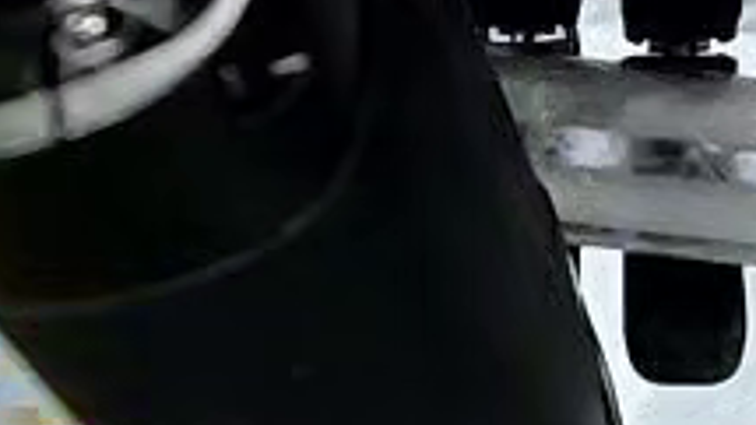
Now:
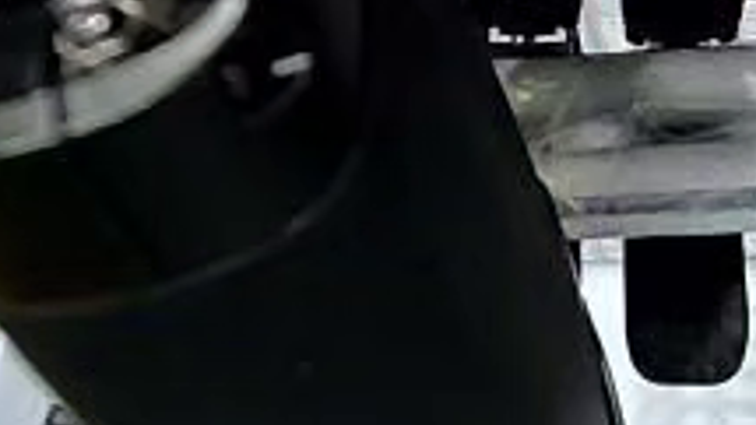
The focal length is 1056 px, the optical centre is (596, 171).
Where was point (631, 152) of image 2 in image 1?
moved
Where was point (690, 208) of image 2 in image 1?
moved
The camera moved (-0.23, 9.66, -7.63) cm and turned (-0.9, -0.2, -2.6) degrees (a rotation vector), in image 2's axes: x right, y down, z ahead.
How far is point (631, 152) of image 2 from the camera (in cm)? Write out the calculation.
Same point in image 1: it moved, so can't triangulate
Depth ≈ 9.8 cm
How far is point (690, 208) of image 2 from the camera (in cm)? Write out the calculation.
Same point in image 1: it moved, so can't triangulate
Depth ≈ 9.9 cm
